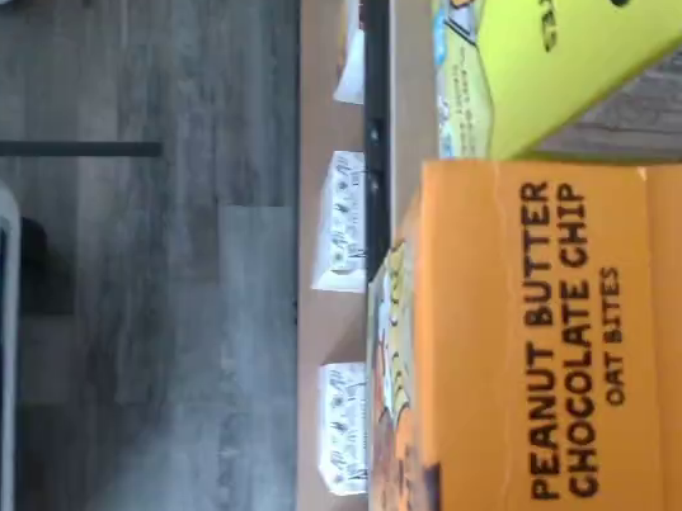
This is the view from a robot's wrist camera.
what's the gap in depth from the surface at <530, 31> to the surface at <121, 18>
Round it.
The surface at <121, 18> sits 83 cm further back.

